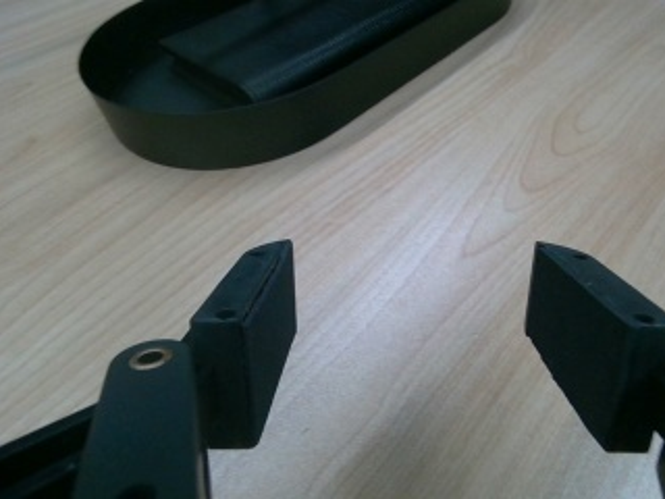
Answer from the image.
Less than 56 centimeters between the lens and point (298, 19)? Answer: Yes
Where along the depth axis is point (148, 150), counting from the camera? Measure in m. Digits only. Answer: 0.219
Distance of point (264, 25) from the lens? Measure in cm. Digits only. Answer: 25.9
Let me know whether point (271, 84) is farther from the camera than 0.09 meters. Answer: Yes
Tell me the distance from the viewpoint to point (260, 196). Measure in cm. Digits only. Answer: 20.1
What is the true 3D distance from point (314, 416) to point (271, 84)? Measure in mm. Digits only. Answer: 159
